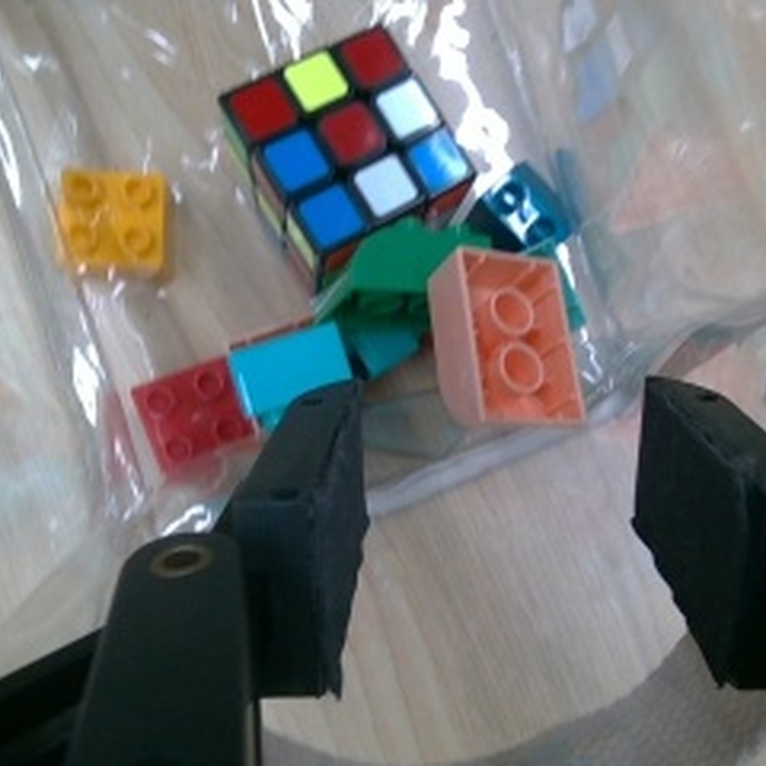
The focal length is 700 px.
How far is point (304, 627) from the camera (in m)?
0.08
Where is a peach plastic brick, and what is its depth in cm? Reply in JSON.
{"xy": [505, 336], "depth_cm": 18.0}
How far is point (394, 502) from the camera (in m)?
0.24
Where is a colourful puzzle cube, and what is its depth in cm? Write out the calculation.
Location: (343, 142)
Edge pixels: (295, 63), (386, 224)
Span in pixels = sqrt((386 - 295)^2 + (224 - 63)^2) = 185 px
Actual span ≈ 5.4 cm
Distance = focal length * actual span / span in pixels = 700 * 5.4 / 185 = 20.4 cm
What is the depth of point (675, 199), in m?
0.28
